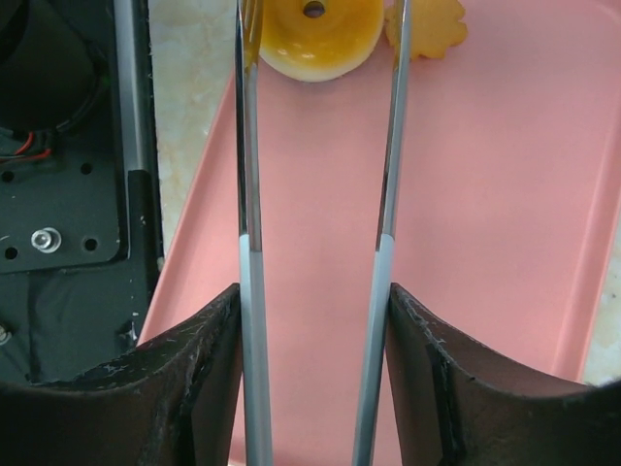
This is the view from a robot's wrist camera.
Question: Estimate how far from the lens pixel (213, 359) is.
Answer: Depth: 9.7 centimetres.

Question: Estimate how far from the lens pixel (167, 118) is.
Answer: Depth: 23.7 centimetres.

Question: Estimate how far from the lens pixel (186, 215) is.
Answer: Depth: 21.8 centimetres.

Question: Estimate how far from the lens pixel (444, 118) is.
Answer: Depth: 23.1 centimetres.

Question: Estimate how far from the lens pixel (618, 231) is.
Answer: Depth: 22.8 centimetres.

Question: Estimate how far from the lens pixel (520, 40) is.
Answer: Depth: 23.5 centimetres.

